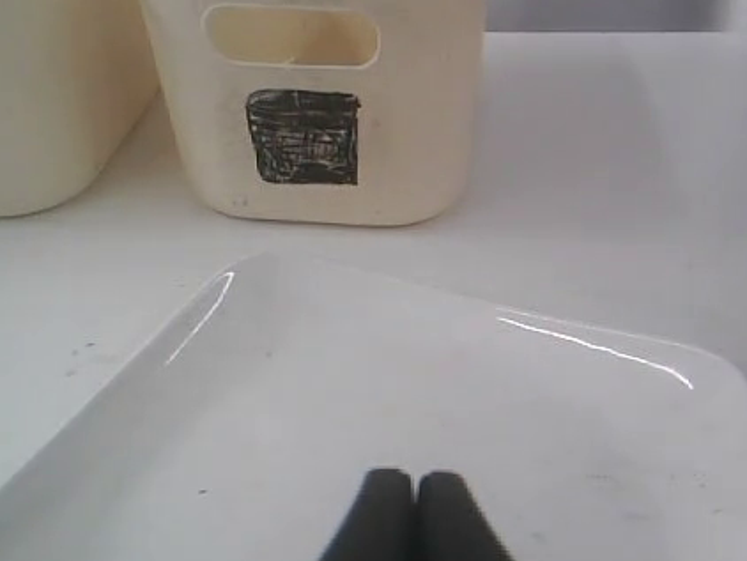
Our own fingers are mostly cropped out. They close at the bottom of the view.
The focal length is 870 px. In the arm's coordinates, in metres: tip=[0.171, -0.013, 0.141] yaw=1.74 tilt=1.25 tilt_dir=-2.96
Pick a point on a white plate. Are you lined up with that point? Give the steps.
White plate: at (466, 386)
Going straight down, the gripper lands: below the picture
Gap right in the picture ≈ 0.022 m
Gap up in the picture ≈ 0.191 m
Picture right, in the arm's axes = (cos(yaw), sin(yaw)) = (cos(1.74), sin(1.74)) = (-0.168, 0.986)
Picture up, in the arm's axes = (-sin(yaw), cos(yaw)) = (-0.986, -0.168)
Move = gap right · picture right + gap up · picture up = 0.022 · (-0.168, 0.986) + 0.191 · (-0.986, -0.168) = (-0.192, -0.010) m
Goal = tip + move = (0.171, -0.013) + (-0.192, -0.010) = (-0.021, -0.023) m
Length of the move = √((-0.192)² + (-0.010)²) = 0.192 m
Lined up (within 0.02 m)? 0.192 ≥ 0.02, so no
